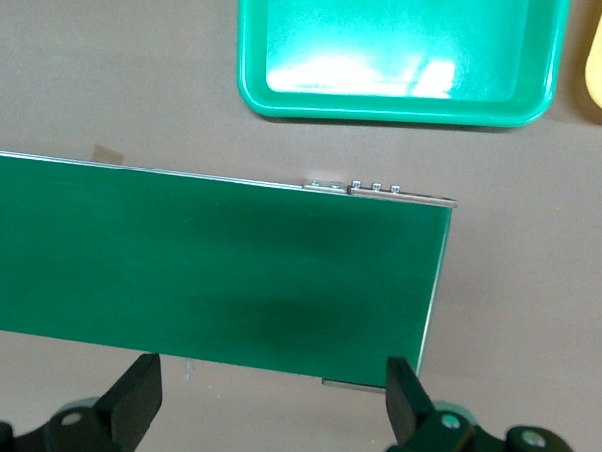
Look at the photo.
Query: Estimate the extra distance from the camera to the spot at 330,397 compared with the spot at 572,130.
Result: 7.1 cm
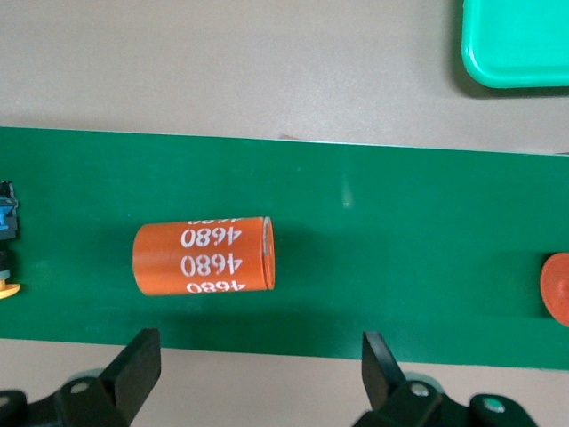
Query: Estimate the extra distance from the camera to the spot at 439,108 compared with the spot at 228,265.
Result: 10.5 cm
